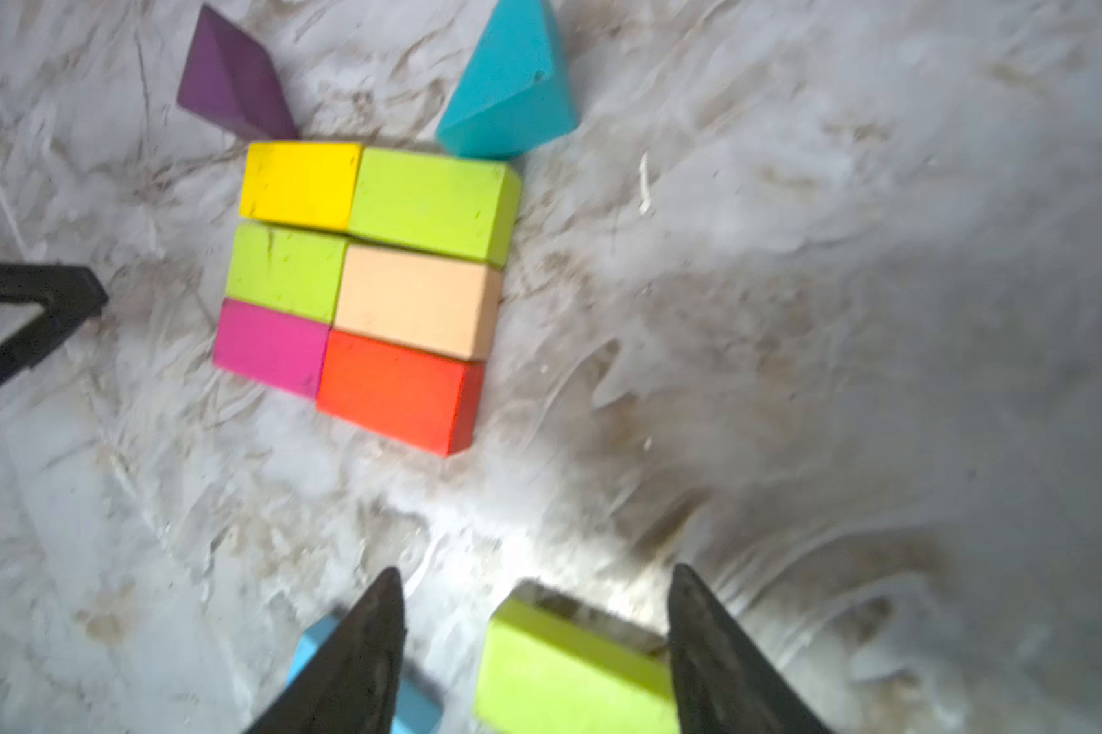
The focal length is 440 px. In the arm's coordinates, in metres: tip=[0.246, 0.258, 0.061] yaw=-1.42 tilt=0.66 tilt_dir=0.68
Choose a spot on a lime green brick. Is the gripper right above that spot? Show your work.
Lime green brick: at (427, 203)
Going straight down, the gripper lands at: (595, 527)
Offset right in the image ≈ -0.054 m
Offset up in the image ≈ 0.100 m
Image right, in the arm's axes = (cos(yaw), sin(yaw)) = (cos(-1.42), sin(-1.42)) = (0.150, -0.989)
Image up, in the arm's axes = (-sin(yaw), cos(yaw)) = (0.989, 0.150)
Move = offset right × image right + offset up × image up = -0.054 × (0.150, -0.989) + 0.100 × (0.989, 0.150) = (0.091, 0.068) m
New position = tip + move = (0.246, 0.258) + (0.091, 0.068) = (0.337, 0.326) m
Length of the move = √(0.091² + 0.068²) = 0.114 m
Lined up (within 0.02 m)? 0.114 ≥ 0.02, so no
